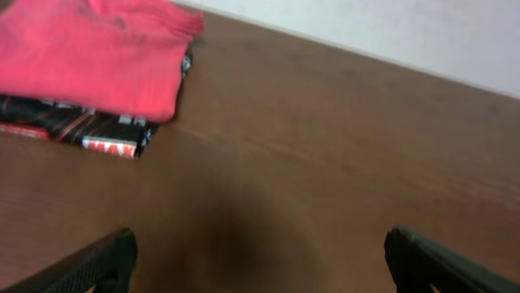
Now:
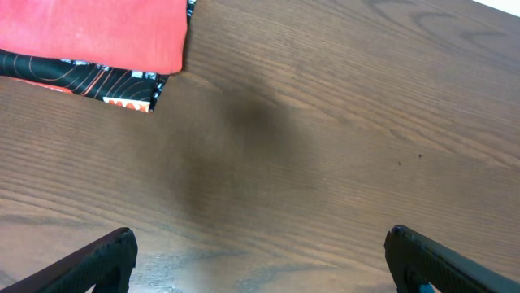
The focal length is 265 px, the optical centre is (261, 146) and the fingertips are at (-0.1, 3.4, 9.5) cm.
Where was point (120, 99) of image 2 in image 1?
[103, 140]
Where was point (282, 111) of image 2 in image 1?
[280, 158]
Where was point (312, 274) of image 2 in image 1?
out of view
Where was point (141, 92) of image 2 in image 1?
[128, 135]
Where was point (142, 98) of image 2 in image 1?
[128, 140]
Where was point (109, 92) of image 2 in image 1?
[90, 134]
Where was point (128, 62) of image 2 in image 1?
[117, 104]
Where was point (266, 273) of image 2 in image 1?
out of view
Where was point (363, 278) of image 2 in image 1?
out of view
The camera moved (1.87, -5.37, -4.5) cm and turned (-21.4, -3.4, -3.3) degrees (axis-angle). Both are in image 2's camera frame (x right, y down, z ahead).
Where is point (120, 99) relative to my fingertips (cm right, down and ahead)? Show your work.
Match in image 1: (103, 140)
Lens distortion: small
With the camera's turn undone = (103, 140) rotated by (21.4, 3.4, 3.3) degrees = (115, 28)
Shift in y = 28 - 99 = -71 px
Pixels from centre = 28 - 146 = -118 px
Depth = (focal length * move down - pixels from centre * move ahead) / shift = (265 * (-5.37) - (-118) * (-4.5)) / (-71) = (-1423.05 - 531) / (-71) = -1954.05 / (-71) = 27.5 cm
Right of the camera: about -14.8 cm
Down from the camera: about -4.9 cm
From the fingertips = (right, down, depth) - fingertips = (-14.8, -4.9, 27.5) - (-0.1, 3.4, 9.5) = (-14.7, -8.3, 18.0) cm
Between the fingers? no
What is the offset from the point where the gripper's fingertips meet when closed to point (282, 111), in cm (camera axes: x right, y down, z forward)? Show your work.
Match in image 1: (280, 158)
Lens distortion: small
With the camera's turn undone = (280, 158) rotated by (21.4, 3.4, 3.3) degrees = (300, 57)
Shift in y = 57 - 111 = -54 px
Pixels from centre = 57 - 146 = -89 px
Depth = (focal length * move down - pixels from centre * move ahead) / shift = (265 * (-5.37) - (-89) * (-4.5)) / (-54) = (-1423.05 - 400.5) / (-54) = -1823.55 / (-54) = 33.8 cm
Right of the camera: about 2.6 cm
Down from the camera: about -4.6 cm
From the fingertips = (right, down, depth) - fingertips = (2.6, -4.6, 33.8) - (-0.1, 3.4, 9.5) = (2.7, -8.0, 24.3) cm
Between the fingers? no
